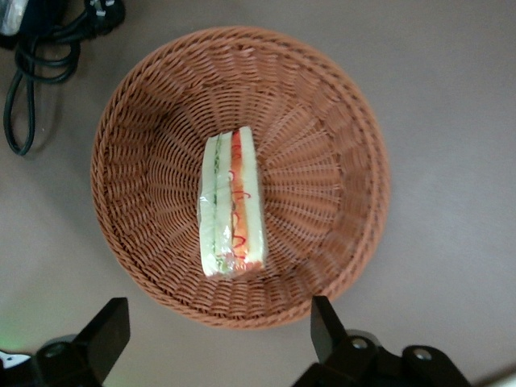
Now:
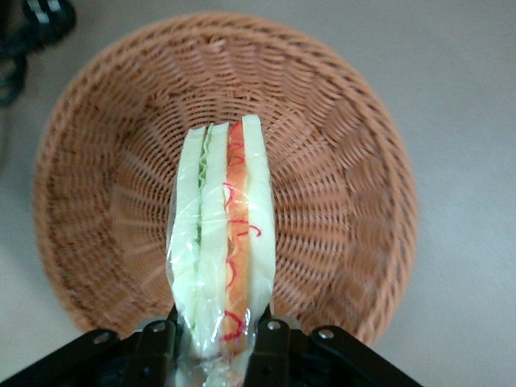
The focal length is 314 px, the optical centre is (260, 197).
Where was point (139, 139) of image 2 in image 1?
[176, 119]
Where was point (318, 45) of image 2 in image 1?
[326, 60]
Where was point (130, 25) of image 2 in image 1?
[170, 22]
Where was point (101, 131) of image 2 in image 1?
[147, 111]
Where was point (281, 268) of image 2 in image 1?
[284, 229]
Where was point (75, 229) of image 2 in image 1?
[122, 189]
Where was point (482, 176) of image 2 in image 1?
[443, 167]
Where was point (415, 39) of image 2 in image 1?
[402, 55]
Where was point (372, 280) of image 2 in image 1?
[353, 240]
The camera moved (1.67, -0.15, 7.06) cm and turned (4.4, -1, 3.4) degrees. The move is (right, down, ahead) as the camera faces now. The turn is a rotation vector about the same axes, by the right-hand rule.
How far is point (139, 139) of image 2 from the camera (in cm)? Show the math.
In image 1: (176, 119)
Lens distortion: small
With the camera's turn undone = (176, 119) rotated by (-4.4, 1, -3.4) degrees = (179, 149)
Shift in x = 179 - 139 = 40 px
Pixels from centre = 179 - 260 = -81 px
Depth = (focal length * move right - pixels from centre * move ahead) / shift = (314 * 1.67 - (-81) * 7.06) / 40 = (524.38 - (-571.86)) / 40 = 1096.24 / 40 = 27.4 cm
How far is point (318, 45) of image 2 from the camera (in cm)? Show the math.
In image 1: (326, 60)
Lens distortion: small
With the camera's turn undone = (326, 60) rotated by (-4.4, 1, -3.4) degrees = (322, 84)
Shift in y = 84 - 45 = 39 px
Pixels from centre = 84 - 197 = -113 px
Depth = (focal length * move down - pixels from centre * move ahead) / shift = (314 * (-0.15) - (-113) * 7.06) / 39 = (-47.1 - (-797.78)) / 39 = 750.68 / 39 = 19.2 cm
